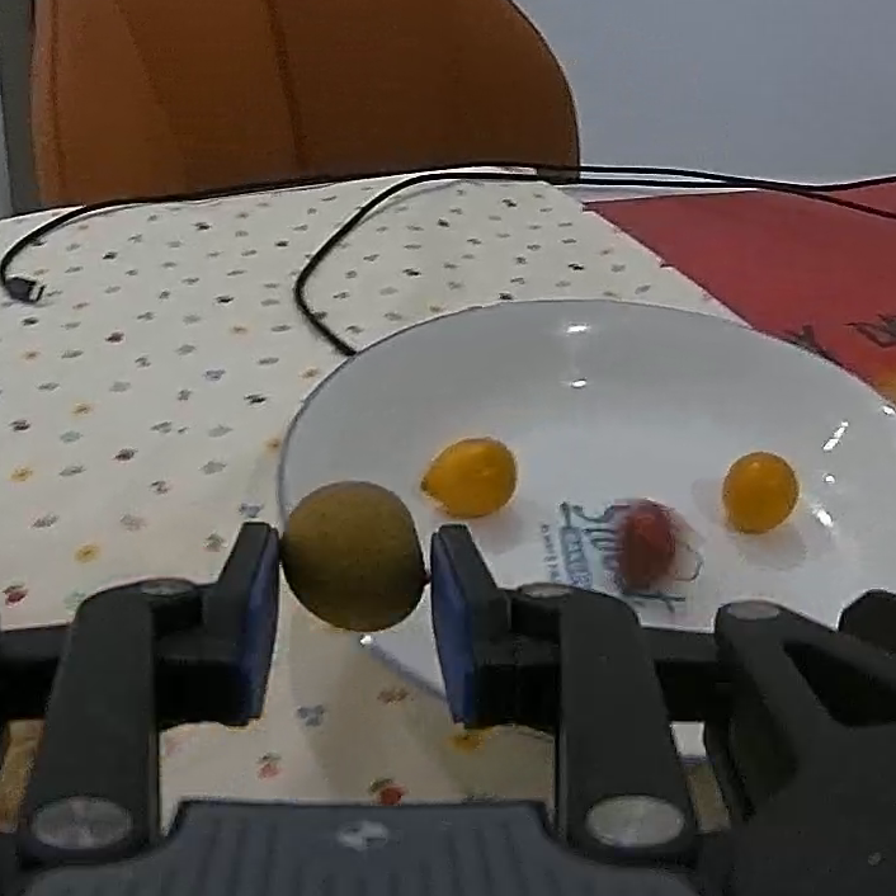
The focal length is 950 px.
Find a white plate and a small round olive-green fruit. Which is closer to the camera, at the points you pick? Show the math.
White plate: at (613, 400), depth: about 32.9 cm
Small round olive-green fruit: at (353, 543), depth: about 13.8 cm
Depths: 13.8 < 32.9
Closer to the camera: small round olive-green fruit
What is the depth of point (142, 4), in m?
0.608
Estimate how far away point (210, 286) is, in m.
0.437
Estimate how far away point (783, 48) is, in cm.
100.7
